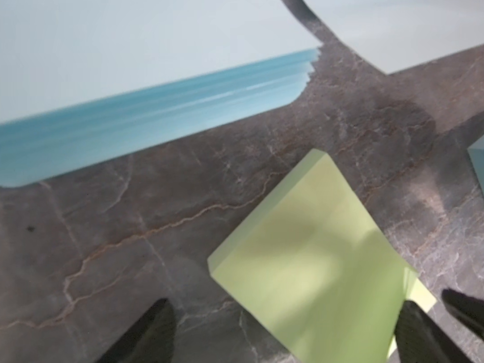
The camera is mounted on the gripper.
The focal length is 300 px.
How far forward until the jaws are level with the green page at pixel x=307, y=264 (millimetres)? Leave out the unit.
13
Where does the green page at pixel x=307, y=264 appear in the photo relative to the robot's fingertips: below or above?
above
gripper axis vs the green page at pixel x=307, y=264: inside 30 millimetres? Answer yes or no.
yes
